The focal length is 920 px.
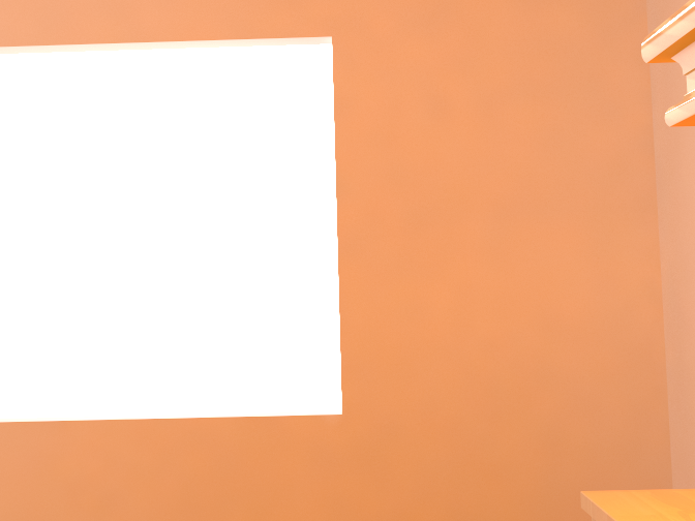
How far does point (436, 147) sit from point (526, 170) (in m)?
0.33

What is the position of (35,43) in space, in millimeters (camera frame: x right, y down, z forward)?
(-1142, -793, 3293)

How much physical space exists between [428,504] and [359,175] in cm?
118

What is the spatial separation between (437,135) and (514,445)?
1.12m

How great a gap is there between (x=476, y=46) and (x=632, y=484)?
1641mm

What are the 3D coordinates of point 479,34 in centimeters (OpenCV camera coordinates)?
(48, -82, 331)

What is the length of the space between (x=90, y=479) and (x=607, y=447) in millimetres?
1817

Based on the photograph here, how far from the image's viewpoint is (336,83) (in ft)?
10.8

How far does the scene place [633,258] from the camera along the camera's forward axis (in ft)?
10.8

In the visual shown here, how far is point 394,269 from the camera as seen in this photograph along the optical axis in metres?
3.28

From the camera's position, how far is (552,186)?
3294 millimetres

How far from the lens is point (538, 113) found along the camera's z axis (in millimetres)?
3302

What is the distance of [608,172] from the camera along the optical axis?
10.8ft

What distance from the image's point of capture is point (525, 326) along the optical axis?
328 centimetres

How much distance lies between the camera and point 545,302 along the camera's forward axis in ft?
10.8

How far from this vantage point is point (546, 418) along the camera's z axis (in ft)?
10.7

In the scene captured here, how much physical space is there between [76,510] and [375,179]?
1.58 meters

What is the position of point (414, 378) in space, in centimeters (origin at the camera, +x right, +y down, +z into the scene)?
(23, 42, 327)
